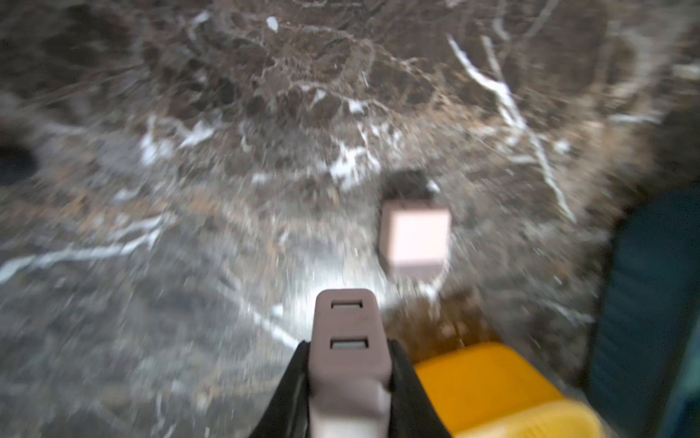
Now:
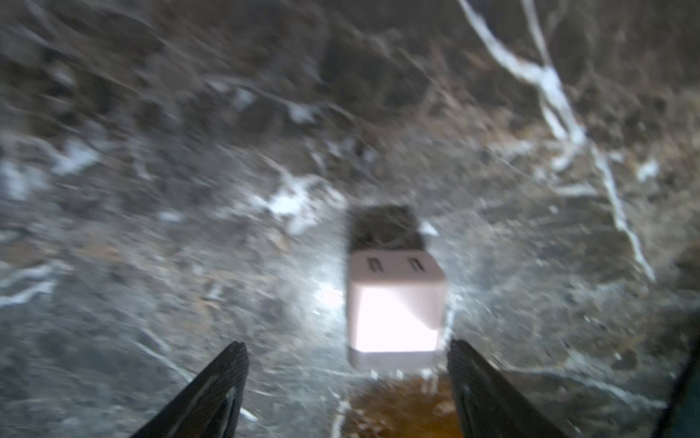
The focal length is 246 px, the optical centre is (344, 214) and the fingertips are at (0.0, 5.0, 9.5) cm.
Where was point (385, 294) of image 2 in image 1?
[414, 220]
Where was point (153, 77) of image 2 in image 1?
[263, 81]
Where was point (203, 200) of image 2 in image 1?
[284, 165]
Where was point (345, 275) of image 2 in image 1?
[377, 221]
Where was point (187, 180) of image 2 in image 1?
[274, 150]
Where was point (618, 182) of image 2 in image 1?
[545, 153]
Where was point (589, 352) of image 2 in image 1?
[539, 278]
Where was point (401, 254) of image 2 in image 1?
[418, 201]
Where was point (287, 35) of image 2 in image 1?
[350, 57]
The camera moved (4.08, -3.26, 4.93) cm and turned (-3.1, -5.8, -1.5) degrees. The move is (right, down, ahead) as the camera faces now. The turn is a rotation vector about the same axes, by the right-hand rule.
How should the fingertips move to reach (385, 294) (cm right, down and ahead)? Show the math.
Same point in image 1: (414, 220)
Lens distortion: small
Without the rotation = (414, 220) rotated by (3.1, 5.8, 1.5) degrees = (442, 209)
Shift in y = 209 − 294 = -85 px
Pixels from centre = 209 − 214 = -5 px
Depth = (focal length × move down − pixels from centre × move ahead) / shift = (246 × (-3.26) − (-5) × 4.93) / (-85) = (-801.96 − (-24.65)) / (-85) = -777.31 / (-85) = 9.1 cm
Right of the camera ≈ 1.5 cm
Down from the camera ≈ 2.8 cm
Offset = (right, down, depth) − fingertips = (1.5, 2.8, 9.1) − (0.0, 5.0, 9.5) = (1.5, -2.2, -0.4) cm
If I closed now, would that point be between the fingertips? no
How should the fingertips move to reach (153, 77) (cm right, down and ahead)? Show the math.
Same point in image 1: (263, 81)
Lens distortion: small
Without the rotation = (263, 81) rotated by (3.1, 5.8, 1.5) degrees = (291, 65)
Shift in x = 291 − 153 = 138 px
Pixels from centre = 291 − 344 = -53 px
Depth = (focal length × move right − pixels from centre × move ahead) / shift = (246 × 4.08 − (-53) × 4.93) / 138 = (1003.68 − (-261.29)) / 138 = 1264.97 / 138 = 9.2 cm
Right of the camera ≈ -7.2 cm
Down from the camera ≈ -4.7 cm
Offset = (right, down, depth) − fingertips = (-7.2, -4.7, 9.2) − (0.0, 5.0, 9.5) = (-7.2, -9.7, -0.3) cm
If I closed now, would that point be between the fingertips? no
